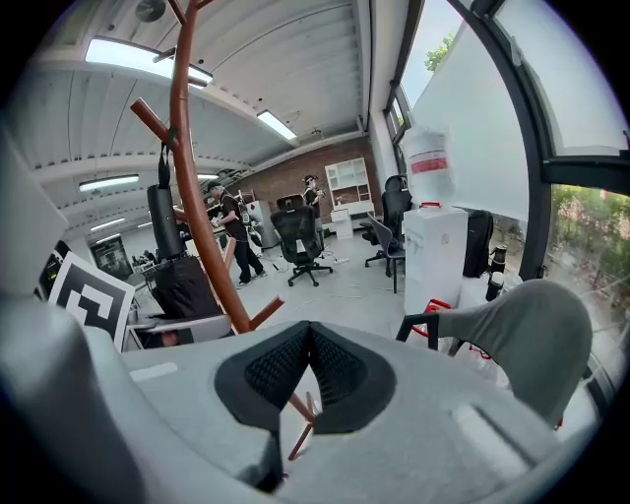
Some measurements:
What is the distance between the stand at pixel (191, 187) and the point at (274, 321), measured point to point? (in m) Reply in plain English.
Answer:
Looks like 1.51 m.
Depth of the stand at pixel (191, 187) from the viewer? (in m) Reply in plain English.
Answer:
That's 0.17 m.
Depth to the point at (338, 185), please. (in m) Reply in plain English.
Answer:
The point at (338, 185) sits about 3.64 m away.
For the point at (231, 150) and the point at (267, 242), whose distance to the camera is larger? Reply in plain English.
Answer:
The point at (267, 242), by depth.
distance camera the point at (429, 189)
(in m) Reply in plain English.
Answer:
0.64 m.
